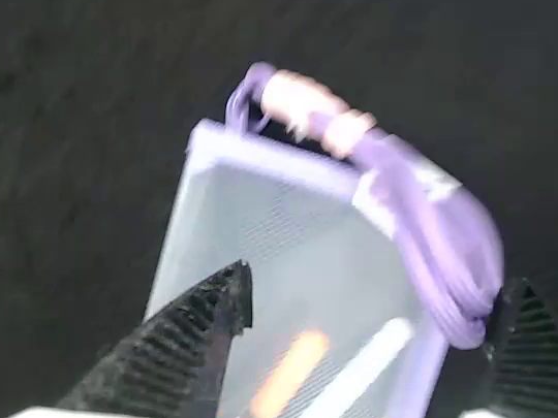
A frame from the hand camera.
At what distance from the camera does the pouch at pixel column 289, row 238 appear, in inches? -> 8.3 inches
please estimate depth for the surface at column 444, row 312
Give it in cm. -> 13.0 centimeters
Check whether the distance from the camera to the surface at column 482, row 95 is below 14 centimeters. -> No
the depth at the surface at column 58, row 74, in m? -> 0.202 meters
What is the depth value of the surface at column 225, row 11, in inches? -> 8.0 inches
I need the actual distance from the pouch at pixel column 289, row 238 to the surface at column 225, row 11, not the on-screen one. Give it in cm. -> 10.3 centimeters
